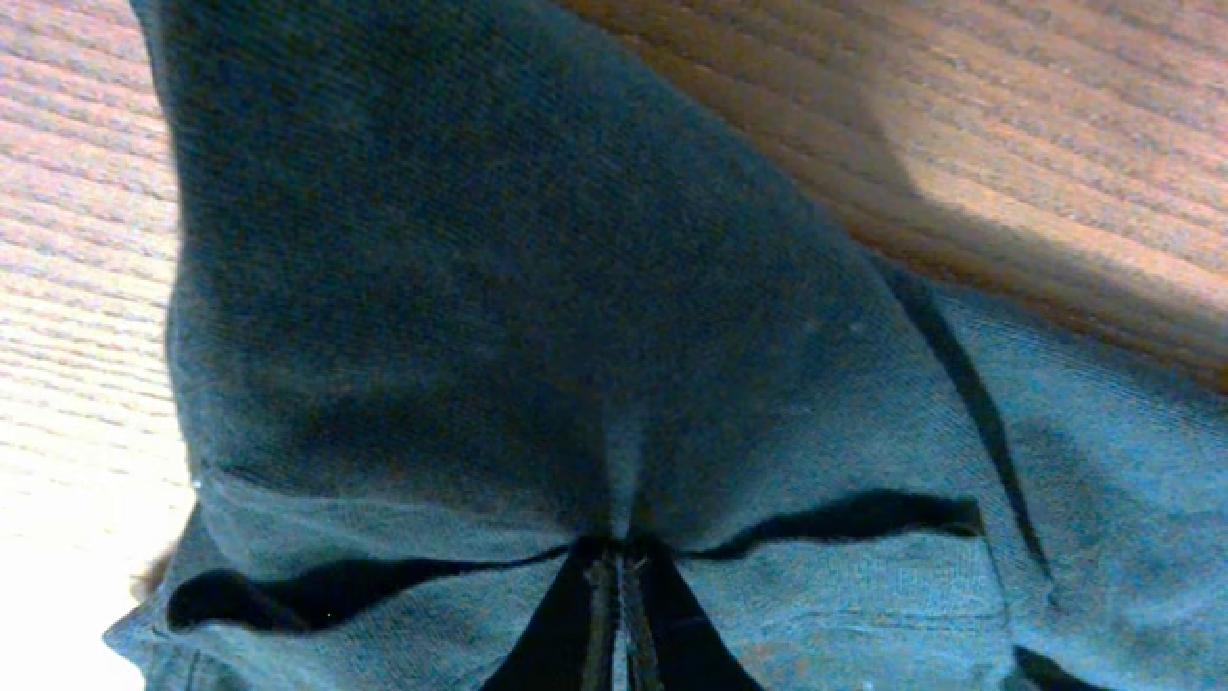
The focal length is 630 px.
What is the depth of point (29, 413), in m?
0.108
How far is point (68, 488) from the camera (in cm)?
11.7
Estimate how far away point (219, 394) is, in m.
0.088
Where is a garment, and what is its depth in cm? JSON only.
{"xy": [603, 428], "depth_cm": 9.1}
